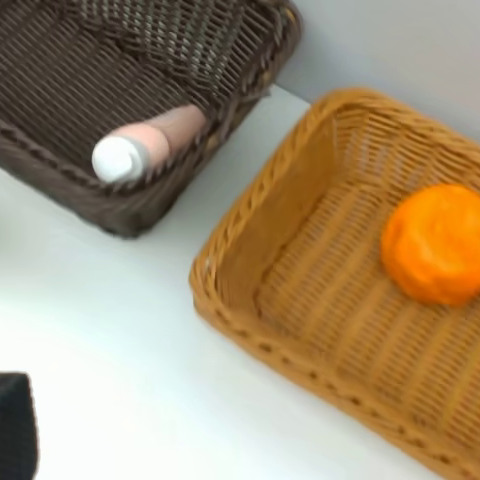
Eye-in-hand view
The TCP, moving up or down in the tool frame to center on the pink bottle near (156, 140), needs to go 1 mm up.
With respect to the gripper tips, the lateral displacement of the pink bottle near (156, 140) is 49 mm to the left.
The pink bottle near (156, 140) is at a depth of 326 mm.
